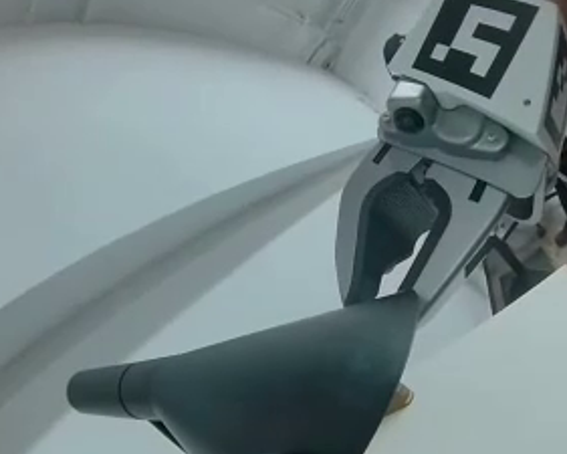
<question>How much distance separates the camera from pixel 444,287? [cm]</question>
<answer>About 14 cm.</answer>
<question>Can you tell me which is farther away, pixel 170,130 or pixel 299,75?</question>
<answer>The farther one is pixel 299,75.</answer>
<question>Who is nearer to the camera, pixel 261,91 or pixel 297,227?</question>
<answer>Looks like pixel 297,227.</answer>
